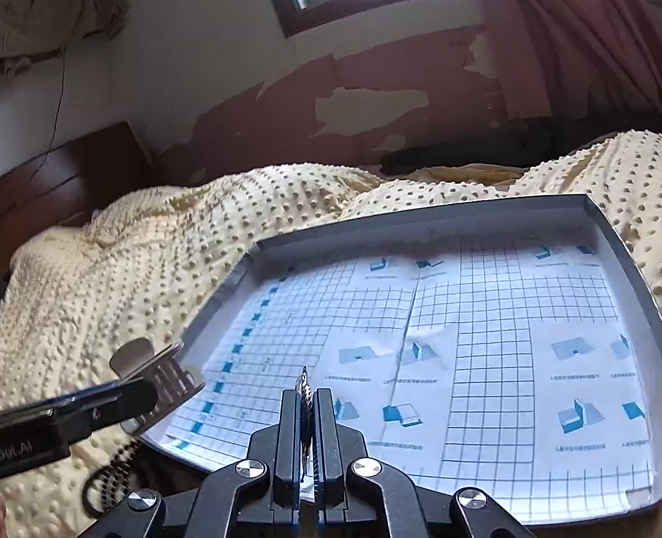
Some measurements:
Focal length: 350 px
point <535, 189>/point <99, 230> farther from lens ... point <99, 230>
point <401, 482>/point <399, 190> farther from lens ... point <399, 190>
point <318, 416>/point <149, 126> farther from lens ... point <149, 126>
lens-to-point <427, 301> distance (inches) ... 10
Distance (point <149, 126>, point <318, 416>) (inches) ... 66
